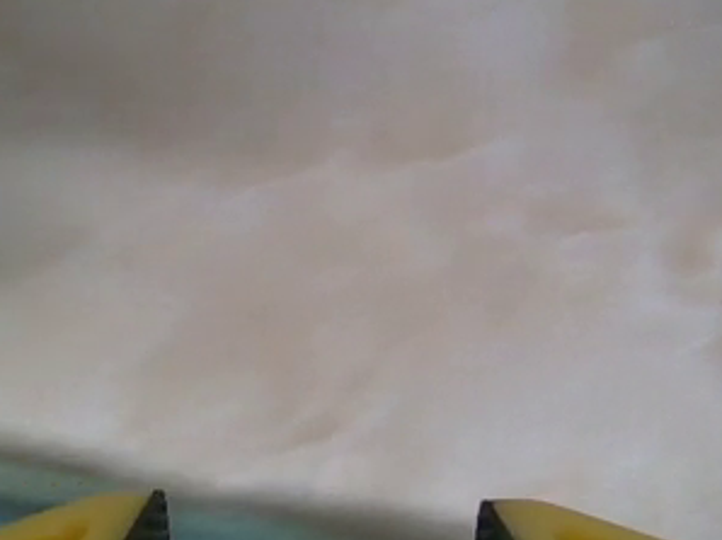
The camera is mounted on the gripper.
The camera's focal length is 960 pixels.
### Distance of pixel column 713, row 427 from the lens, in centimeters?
about 20.7 centimeters

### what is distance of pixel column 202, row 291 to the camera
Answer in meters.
about 0.131 meters

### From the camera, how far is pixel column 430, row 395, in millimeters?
about 159 millimeters

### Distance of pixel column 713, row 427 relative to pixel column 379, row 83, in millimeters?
about 116 millimeters

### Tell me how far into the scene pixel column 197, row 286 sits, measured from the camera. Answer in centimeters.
about 13.0 centimeters

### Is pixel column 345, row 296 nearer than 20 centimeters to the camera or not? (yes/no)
yes

